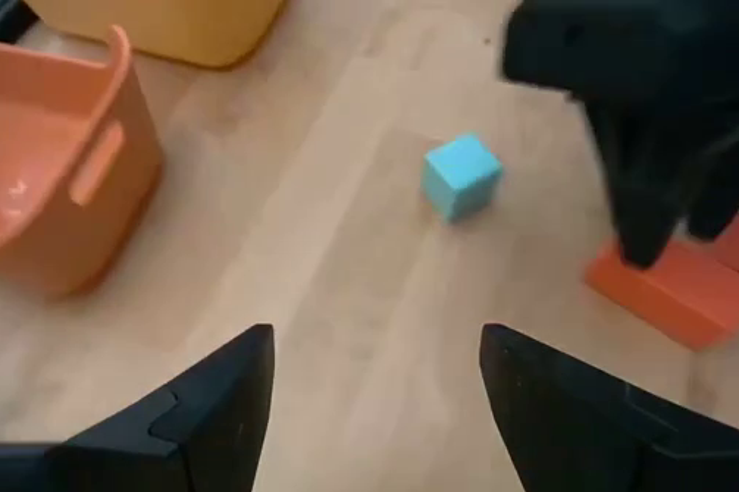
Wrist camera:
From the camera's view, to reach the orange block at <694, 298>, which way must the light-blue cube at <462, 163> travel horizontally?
Right.
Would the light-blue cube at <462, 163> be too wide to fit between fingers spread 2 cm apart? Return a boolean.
True
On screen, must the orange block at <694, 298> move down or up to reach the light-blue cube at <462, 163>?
Up.
